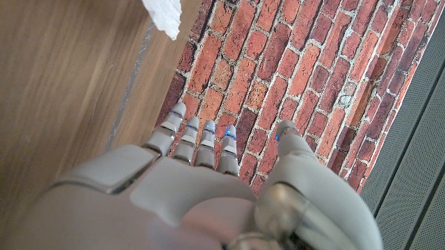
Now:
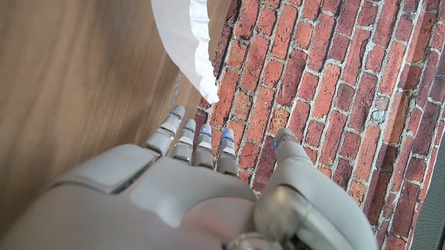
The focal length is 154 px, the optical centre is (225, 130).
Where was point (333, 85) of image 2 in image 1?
[311, 65]
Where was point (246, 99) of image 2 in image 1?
[227, 68]
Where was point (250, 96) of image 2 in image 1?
[231, 65]
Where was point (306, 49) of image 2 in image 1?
[291, 25]
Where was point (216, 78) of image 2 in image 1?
[197, 41]
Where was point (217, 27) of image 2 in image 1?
out of view
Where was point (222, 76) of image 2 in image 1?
[204, 40]
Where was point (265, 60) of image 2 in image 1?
[250, 29]
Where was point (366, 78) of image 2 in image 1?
[341, 63]
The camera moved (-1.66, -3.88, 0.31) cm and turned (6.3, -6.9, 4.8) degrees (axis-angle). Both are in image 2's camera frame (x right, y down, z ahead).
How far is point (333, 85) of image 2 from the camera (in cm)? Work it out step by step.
Same point in image 1: (311, 65)
Lens distortion: small, but non-square pixels can throw off triangulation
Estimated depth ≈ 54.5 cm
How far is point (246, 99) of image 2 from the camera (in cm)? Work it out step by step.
Same point in image 1: (227, 68)
Lens distortion: small, but non-square pixels can throw off triangulation
Estimated depth ≈ 53.8 cm
